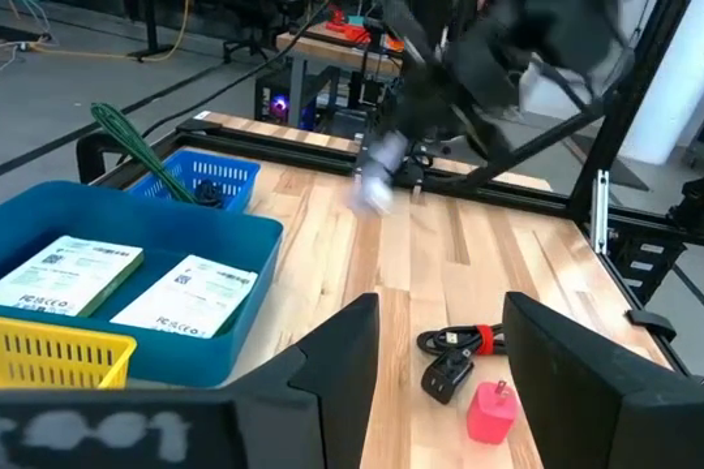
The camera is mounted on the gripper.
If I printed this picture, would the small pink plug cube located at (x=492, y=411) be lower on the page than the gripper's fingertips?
yes
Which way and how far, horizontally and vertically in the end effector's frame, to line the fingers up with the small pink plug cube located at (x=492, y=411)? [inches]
2.4 in to the right / 7.9 in down
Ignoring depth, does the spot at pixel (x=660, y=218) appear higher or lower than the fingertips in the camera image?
higher
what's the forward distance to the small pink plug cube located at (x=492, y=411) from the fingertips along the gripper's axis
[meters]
roughly 0.186 m
